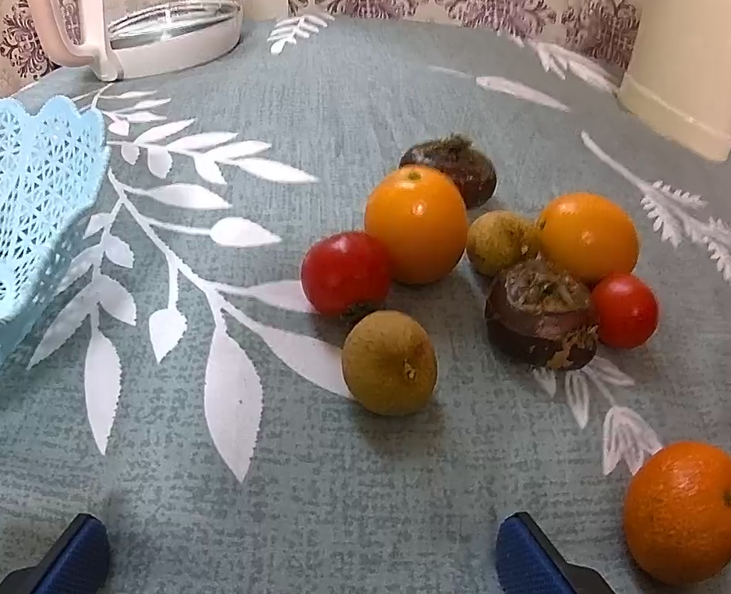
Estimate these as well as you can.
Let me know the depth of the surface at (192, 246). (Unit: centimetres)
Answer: That's 18 cm.
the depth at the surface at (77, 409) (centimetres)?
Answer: Maybe 12 cm.
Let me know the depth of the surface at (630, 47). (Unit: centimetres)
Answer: Roughly 52 cm from the viewpoint.
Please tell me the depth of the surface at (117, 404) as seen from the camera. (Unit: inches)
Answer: I'd estimate 5 in.
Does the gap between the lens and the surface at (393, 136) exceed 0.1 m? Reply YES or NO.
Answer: YES.
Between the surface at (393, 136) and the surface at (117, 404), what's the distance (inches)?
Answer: Estimated: 8 in.
